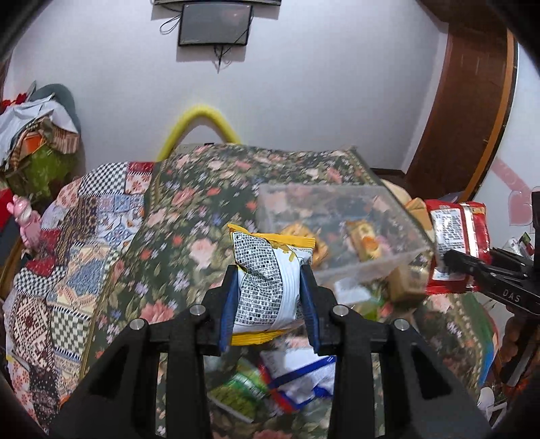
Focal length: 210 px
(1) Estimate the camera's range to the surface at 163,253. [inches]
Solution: approximately 11.3 inches
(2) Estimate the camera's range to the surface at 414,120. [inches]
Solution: approximately 62.0 inches
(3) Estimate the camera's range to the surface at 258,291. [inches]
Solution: approximately 4.3 inches
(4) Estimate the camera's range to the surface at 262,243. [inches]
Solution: approximately 5.0 inches
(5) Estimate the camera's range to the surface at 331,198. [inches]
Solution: approximately 14.1 inches
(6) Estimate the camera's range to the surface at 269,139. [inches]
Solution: approximately 55.5 inches
